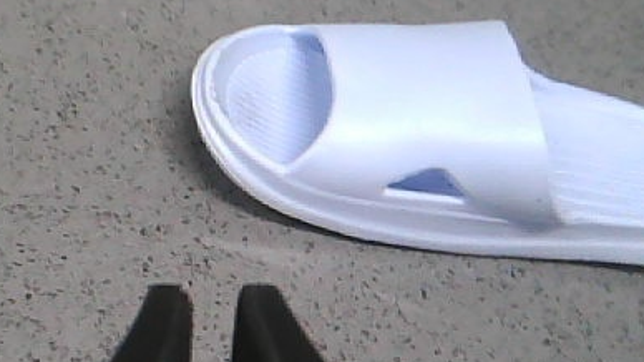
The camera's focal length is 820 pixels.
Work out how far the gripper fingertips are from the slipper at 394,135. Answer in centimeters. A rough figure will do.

My estimate: 19 cm.

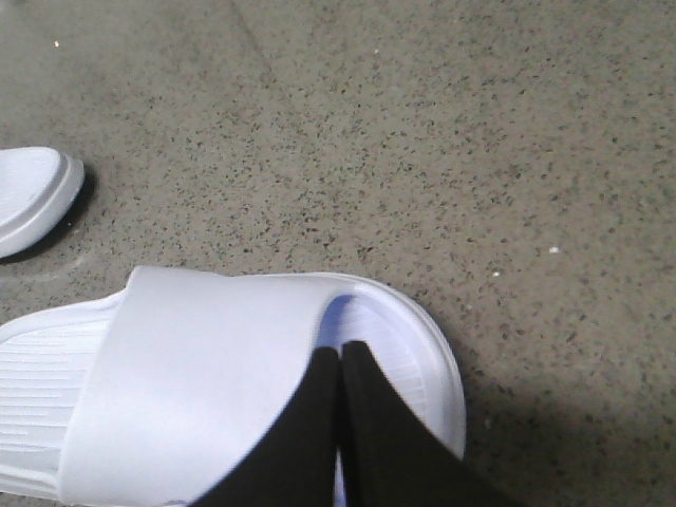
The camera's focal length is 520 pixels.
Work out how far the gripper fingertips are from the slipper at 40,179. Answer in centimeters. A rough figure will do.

My estimate: 28 cm.

